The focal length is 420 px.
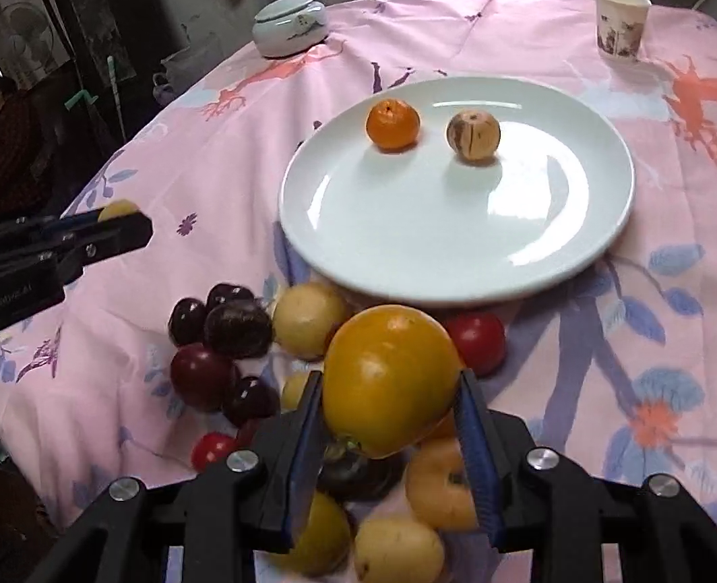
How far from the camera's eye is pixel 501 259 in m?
0.240

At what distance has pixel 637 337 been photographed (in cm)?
18.9

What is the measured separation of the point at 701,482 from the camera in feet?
0.419

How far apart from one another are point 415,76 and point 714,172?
330 millimetres

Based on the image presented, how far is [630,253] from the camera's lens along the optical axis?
0.712 ft

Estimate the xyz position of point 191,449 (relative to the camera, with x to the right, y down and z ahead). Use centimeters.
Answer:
(-10.2, 9.4, 22.2)

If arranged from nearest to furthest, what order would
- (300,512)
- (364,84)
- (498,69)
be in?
(300,512), (498,69), (364,84)

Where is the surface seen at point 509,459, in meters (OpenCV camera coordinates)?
(0.029, 0.034, 0.074)

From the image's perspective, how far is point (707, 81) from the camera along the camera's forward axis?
0.939 ft

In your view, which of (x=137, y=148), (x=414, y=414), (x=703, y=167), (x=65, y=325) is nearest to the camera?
(x=414, y=414)

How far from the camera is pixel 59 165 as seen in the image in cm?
160.2

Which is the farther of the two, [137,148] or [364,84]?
[137,148]

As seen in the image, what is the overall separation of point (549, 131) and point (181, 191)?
0.366 meters

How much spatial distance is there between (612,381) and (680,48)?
0.491 meters

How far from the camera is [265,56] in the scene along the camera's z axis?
0.626m

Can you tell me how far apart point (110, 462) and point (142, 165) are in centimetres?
40.2

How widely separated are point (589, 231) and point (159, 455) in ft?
0.975

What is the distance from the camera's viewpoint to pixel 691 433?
14.6 cm

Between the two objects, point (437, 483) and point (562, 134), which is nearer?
point (437, 483)

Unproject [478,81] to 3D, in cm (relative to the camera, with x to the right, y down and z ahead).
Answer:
(10.6, -19.1, 33.2)

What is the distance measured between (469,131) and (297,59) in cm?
43.5

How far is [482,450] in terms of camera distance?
8.0 centimetres

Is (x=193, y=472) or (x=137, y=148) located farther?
(x=137, y=148)
